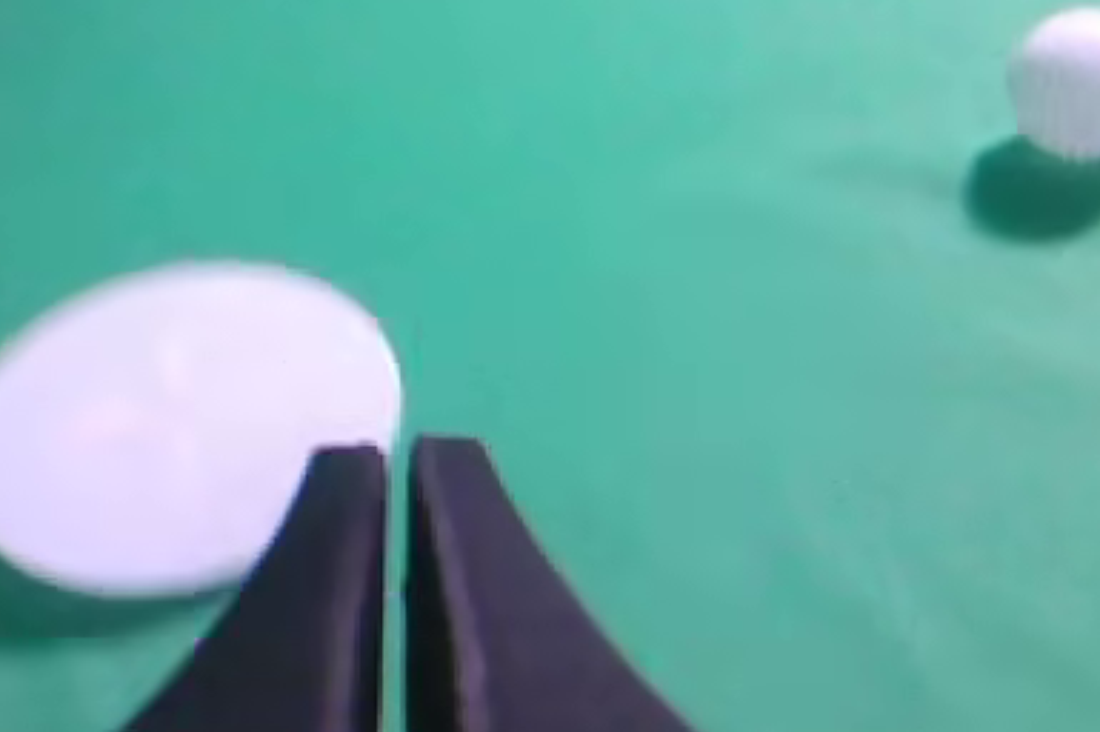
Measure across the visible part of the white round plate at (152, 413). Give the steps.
Physical size ~ 11.8 cm
Edge pixels: (7, 558), (329, 284)
Apparent size = sqrt((329 - 7)**2 + (558 - 284)**2) = 423 px
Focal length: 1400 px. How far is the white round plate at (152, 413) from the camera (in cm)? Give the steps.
Depth = focal length * physical size / apparent size = 1400 * 11.8 / 423 = 39.1 cm
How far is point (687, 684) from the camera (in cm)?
28.4
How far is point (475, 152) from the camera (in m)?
0.462
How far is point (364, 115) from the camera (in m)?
0.499
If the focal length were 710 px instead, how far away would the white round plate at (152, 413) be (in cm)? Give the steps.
Depth = focal length * physical size / apparent size = 710 * 11.8 / 423 = 19.8 cm
